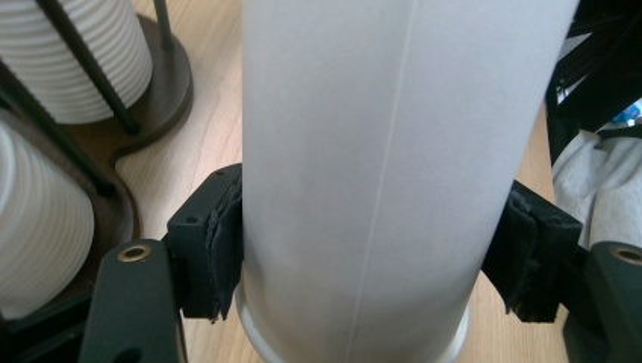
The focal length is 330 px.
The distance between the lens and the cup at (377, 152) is 5.4 cm.
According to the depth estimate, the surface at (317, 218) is 6.2 cm from the camera.
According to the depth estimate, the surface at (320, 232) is 6.3 cm from the camera.
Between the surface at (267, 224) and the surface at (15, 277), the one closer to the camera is the surface at (267, 224).
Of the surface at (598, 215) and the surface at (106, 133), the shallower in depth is the surface at (106, 133).
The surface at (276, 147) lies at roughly 6.1 cm from the camera.
